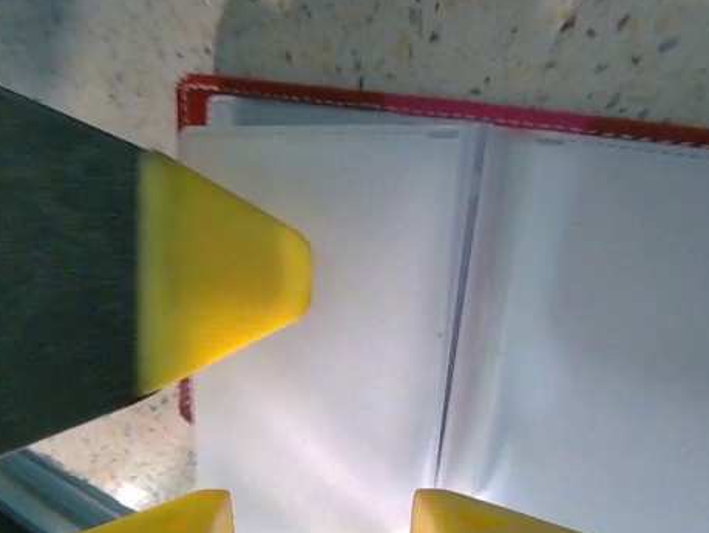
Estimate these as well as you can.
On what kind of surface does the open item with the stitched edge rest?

A pale speckled surface

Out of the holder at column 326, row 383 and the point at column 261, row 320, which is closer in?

the point at column 261, row 320

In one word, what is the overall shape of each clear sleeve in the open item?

Rectangular

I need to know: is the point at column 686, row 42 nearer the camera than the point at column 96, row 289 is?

no

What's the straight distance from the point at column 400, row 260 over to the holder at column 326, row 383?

approximately 0.039 meters

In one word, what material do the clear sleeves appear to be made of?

Plastic

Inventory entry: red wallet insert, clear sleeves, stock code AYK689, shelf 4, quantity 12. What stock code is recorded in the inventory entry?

AYK689

